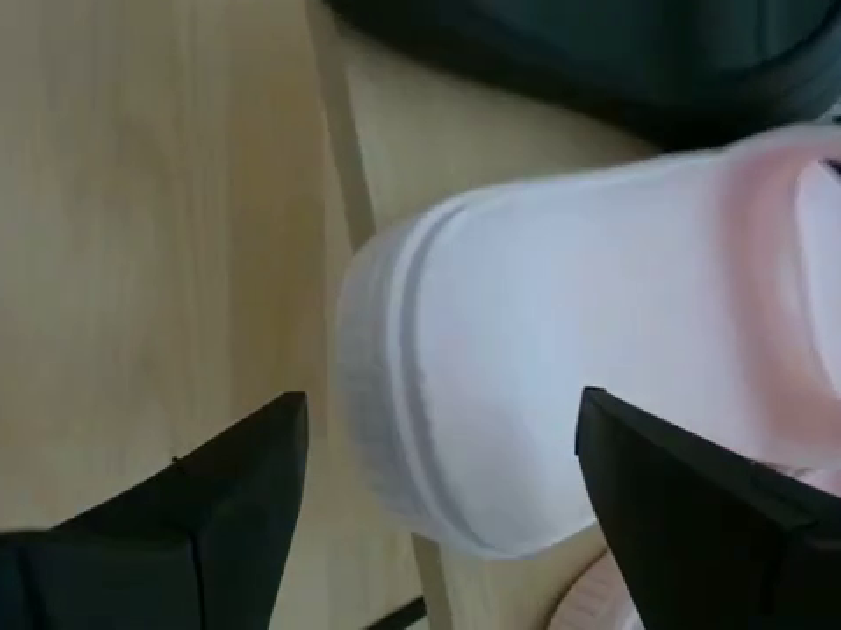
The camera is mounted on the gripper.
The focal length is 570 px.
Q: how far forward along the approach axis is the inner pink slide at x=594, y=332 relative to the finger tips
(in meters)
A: about 0.031 meters
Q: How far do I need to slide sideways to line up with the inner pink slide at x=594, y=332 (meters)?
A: right 0.040 meters
